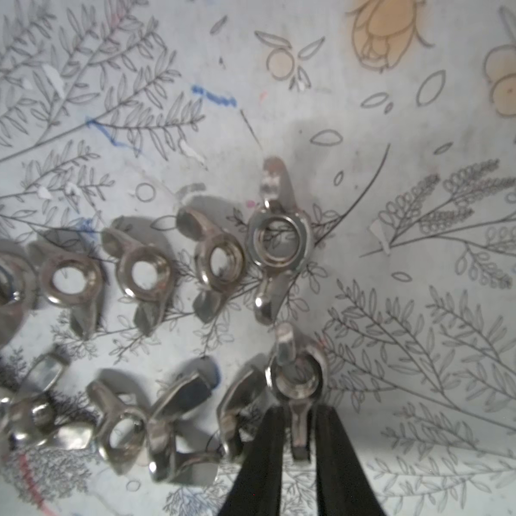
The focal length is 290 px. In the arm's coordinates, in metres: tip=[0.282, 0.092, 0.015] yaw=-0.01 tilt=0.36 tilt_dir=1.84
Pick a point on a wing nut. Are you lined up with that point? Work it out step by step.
Wing nut: at (297, 380)
Spot straight below the gripper: (300, 423)
Error right in the image ≈ -0.001 m
Error up in the image ≈ 0.013 m
Image right, in the arm's axes = (cos(yaw), sin(yaw)) = (cos(-0.01), sin(-0.01)) = (1.000, -0.010)
Image up, in the arm's axes = (-sin(yaw), cos(yaw)) = (0.010, 1.000)
Move = error right * image right + error up * image up = -0.001 * (1.000, -0.010) + 0.013 * (0.010, 1.000) = (-0.001, 0.013) m
Target = tip + move = (0.282, 0.092) + (-0.001, 0.013) = (0.281, 0.105) m
Length of the move = sqrt((-0.001)^2 + 0.013^2) = 0.013 m
Lined up (within 0.02 m)? 0.013 < 0.02, so yes
